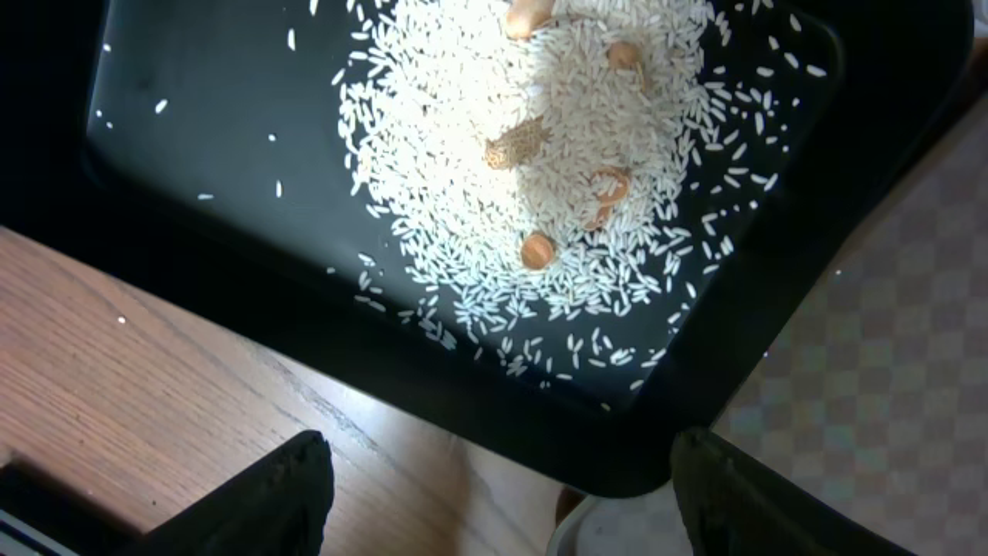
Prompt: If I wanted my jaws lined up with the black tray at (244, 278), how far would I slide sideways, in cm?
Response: left: 9.9 cm

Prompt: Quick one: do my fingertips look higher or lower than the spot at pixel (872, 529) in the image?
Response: higher

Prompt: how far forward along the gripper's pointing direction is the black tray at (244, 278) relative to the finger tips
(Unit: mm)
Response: 106 mm

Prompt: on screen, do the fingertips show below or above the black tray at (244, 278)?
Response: below

